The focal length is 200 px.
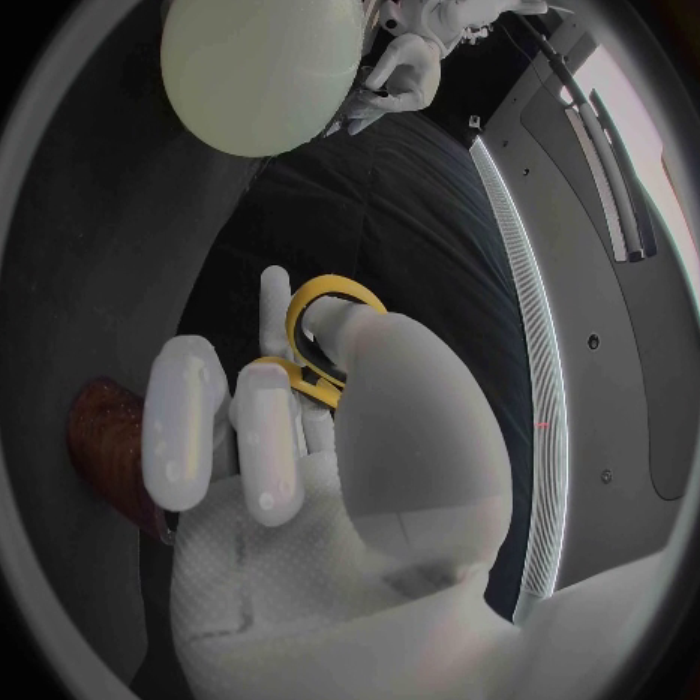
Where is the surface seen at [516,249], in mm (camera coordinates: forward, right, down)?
(1263, 1371, -663)

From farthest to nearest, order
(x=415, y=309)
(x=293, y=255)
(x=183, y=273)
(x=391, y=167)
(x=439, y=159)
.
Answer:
(x=439, y=159)
(x=391, y=167)
(x=415, y=309)
(x=293, y=255)
(x=183, y=273)

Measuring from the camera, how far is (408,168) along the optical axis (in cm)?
109.8

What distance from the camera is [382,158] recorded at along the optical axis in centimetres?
102.2

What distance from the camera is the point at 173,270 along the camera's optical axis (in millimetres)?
179

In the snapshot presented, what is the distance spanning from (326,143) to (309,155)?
169mm

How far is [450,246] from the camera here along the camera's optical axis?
1017 mm

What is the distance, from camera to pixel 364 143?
1.00 m

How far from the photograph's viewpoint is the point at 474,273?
105.3 centimetres

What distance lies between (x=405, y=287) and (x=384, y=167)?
681mm

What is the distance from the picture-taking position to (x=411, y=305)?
2.568ft

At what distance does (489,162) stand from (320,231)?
2.33 meters

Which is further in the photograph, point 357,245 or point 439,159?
point 439,159

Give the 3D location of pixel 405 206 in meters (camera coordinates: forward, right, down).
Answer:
(0.953, 0.297, -0.612)

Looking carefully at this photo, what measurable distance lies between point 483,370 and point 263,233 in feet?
3.50

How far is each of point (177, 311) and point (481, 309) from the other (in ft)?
4.12

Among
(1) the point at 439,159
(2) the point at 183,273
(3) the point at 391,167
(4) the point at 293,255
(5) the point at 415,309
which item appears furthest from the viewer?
(1) the point at 439,159

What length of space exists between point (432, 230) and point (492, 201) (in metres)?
1.29

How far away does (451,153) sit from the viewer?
1.60m

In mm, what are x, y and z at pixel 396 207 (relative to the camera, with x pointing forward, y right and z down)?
(916, 237, -577)

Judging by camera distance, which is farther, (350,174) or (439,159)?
(439,159)

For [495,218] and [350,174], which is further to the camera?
[495,218]

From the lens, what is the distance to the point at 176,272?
18.5 centimetres
